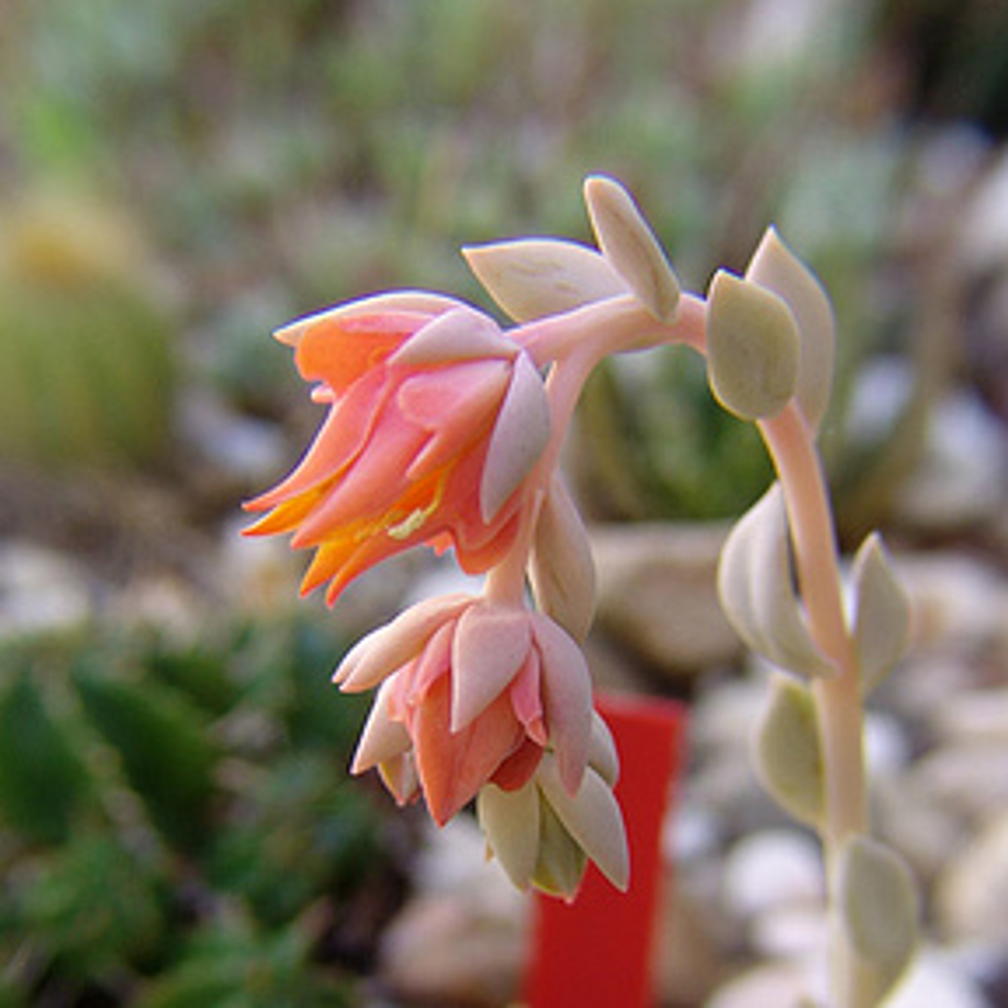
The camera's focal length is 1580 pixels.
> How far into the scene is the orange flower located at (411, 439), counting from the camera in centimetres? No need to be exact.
10 cm.
